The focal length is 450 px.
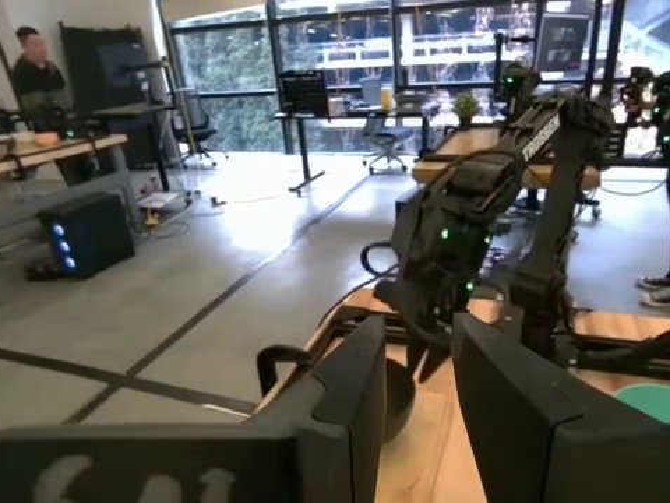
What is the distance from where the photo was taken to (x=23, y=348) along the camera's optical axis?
108.38 inches

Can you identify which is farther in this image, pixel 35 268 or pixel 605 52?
pixel 35 268

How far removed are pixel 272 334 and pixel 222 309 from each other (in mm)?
511

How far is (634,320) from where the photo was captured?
81.6 cm

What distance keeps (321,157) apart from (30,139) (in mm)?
3178

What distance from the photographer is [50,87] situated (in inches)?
166.92

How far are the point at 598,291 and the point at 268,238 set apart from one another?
8.663ft

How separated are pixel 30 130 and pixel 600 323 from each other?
13.982 feet

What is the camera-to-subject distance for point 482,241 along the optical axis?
519 millimetres

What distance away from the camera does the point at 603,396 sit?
0.061 metres

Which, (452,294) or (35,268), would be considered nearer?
(452,294)

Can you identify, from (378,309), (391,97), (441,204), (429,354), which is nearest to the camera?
(441,204)

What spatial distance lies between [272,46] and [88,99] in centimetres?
204.6

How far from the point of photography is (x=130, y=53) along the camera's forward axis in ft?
15.353

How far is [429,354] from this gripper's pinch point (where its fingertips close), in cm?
48.2

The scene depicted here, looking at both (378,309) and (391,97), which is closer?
(378,309)

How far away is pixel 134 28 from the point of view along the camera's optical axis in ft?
16.040

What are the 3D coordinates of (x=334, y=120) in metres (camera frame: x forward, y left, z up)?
(5.355, -0.004, 1.533)

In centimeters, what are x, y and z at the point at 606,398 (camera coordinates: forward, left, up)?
(6.0, -3.9, -2.1)

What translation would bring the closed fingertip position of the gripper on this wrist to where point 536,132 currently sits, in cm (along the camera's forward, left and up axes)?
(44.7, -23.7, 17.2)

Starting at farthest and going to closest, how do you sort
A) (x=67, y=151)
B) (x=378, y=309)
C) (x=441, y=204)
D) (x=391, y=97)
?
1. (x=391, y=97)
2. (x=67, y=151)
3. (x=378, y=309)
4. (x=441, y=204)

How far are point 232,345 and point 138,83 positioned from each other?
3472 mm

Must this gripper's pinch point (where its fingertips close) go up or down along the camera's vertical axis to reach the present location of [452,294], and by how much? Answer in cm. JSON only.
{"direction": "down", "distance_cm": 3.0}

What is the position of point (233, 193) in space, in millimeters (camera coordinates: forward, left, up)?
(5402, 1164, 673)

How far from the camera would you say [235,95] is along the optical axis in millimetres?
5709

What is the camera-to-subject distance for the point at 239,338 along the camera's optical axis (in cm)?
261.9

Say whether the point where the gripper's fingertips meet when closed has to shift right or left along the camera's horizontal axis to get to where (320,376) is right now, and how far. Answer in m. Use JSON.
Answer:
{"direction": "left", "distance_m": 0.022}
